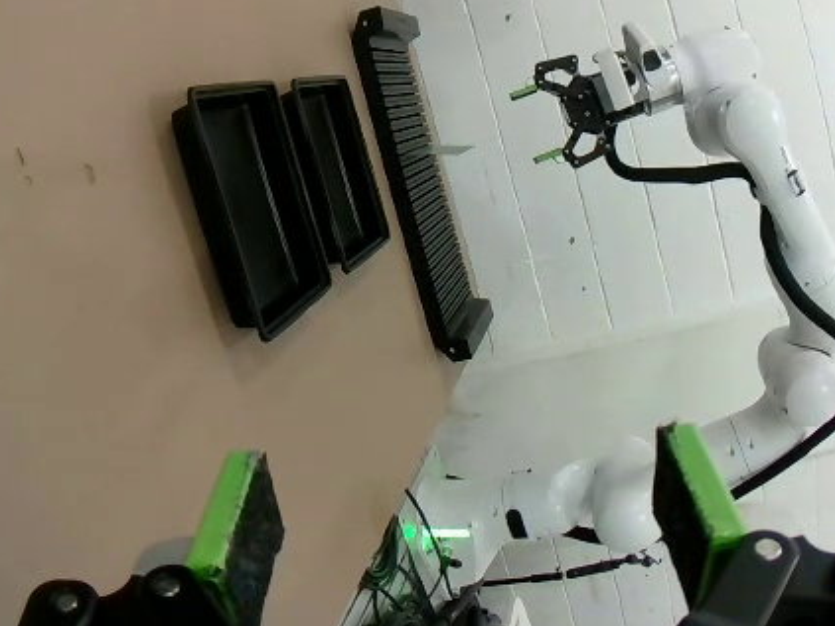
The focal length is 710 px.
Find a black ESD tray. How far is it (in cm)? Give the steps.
Location: (235, 147)
Edge pixels: (218, 86), (287, 325)
Span in the image = sqrt((287 - 218)**2 + (325 - 86)**2) = 249 px
Physical span ~ 18.9 cm
Distance = focal length * physical span / span in the image = 710 * 18.9 / 249 = 53.9 cm
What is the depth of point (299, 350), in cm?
58.9
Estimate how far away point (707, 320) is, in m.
2.043
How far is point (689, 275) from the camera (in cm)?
204.5
